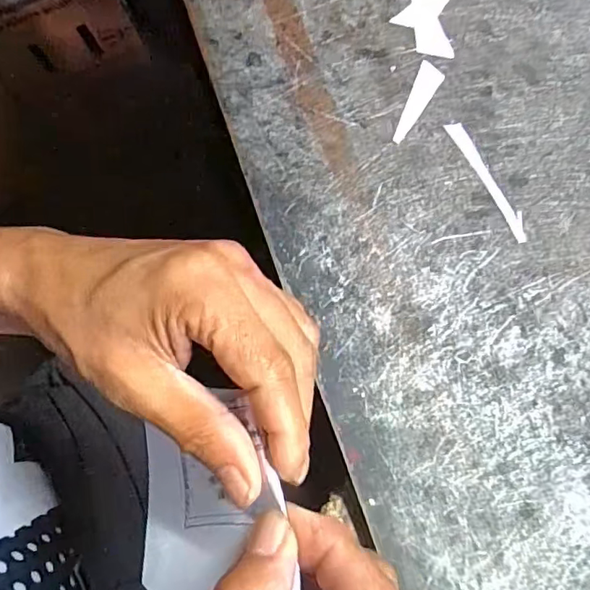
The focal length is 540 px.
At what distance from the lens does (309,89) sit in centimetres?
30.0

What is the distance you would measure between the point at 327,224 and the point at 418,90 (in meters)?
0.10

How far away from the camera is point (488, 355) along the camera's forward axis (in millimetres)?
255

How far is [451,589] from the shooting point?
222 mm

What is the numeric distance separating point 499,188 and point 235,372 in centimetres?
18.2

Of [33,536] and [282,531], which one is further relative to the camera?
[33,536]

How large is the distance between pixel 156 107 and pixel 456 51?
1.30m

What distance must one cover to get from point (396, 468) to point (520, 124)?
193 millimetres

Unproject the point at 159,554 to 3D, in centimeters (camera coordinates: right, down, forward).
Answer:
(-5.6, 10.8, 22.4)

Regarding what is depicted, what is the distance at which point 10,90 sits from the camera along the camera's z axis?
133.8 centimetres

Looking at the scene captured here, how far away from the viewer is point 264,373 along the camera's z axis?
0.588 feet

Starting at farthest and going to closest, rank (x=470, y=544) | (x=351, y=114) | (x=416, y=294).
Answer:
(x=351, y=114), (x=416, y=294), (x=470, y=544)

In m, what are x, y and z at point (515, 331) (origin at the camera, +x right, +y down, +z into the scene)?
(0.106, 0.018, 0.258)

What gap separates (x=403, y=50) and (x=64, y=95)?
51.94 inches

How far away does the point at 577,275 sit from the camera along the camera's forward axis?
0.27 m

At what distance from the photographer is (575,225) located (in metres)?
0.27

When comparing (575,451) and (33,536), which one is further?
(33,536)

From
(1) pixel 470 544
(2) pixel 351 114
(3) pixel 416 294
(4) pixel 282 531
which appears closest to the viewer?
(4) pixel 282 531

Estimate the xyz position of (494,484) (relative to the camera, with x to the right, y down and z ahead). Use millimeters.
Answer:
(88, 84, 237)

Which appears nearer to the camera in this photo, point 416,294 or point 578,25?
point 416,294

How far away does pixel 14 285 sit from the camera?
0.675 ft

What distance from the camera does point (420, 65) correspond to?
304 mm

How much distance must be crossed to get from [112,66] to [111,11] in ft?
0.51
